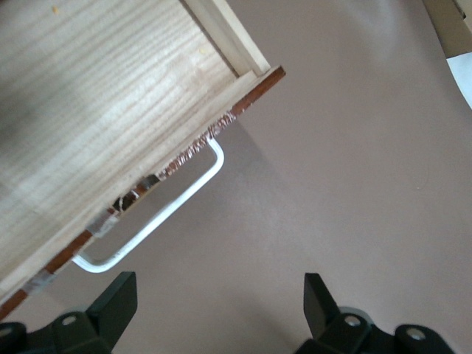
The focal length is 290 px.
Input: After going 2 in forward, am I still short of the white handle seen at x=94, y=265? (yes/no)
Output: Yes.
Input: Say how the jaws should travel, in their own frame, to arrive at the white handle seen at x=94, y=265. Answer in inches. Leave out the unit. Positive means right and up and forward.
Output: -4.7, -0.9, 3.5
